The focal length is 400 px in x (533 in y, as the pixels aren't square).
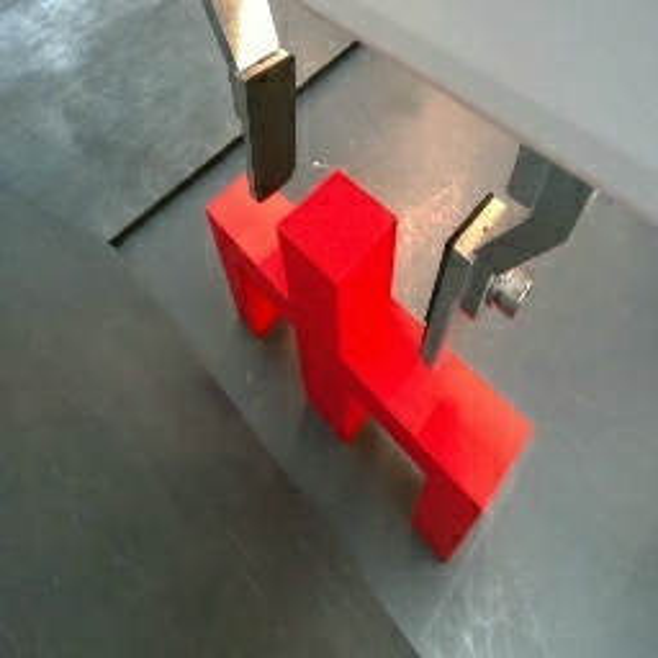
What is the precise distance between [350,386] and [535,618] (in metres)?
0.110

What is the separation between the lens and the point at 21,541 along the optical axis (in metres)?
0.110

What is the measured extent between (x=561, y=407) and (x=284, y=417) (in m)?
0.147

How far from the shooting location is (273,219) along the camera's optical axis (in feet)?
0.618

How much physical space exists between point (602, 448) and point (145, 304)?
256 mm

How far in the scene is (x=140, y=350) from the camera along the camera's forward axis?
0.204m

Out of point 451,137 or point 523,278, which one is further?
point 451,137

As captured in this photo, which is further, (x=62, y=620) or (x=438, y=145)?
(x=438, y=145)

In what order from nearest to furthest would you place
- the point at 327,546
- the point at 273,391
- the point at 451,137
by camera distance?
1. the point at 327,546
2. the point at 273,391
3. the point at 451,137

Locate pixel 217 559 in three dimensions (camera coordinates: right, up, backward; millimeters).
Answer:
(-37, -60, -141)

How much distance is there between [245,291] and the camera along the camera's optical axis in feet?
0.710

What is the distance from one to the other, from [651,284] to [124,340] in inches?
11.85

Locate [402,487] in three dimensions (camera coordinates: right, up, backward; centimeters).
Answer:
(4.0, -5.8, -19.9)

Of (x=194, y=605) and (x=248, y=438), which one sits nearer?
(x=194, y=605)

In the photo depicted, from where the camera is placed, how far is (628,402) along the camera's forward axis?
209 mm

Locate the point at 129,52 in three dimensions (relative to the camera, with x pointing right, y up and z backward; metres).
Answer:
(-0.134, 0.146, -0.278)

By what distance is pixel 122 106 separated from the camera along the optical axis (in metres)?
0.277

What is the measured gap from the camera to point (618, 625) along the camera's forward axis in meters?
0.168

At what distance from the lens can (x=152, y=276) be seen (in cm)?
26.9

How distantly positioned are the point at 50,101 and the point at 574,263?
0.344m

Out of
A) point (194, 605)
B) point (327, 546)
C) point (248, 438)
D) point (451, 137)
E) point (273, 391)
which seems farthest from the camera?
point (451, 137)

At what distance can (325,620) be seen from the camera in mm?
147

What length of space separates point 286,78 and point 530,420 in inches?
6.85
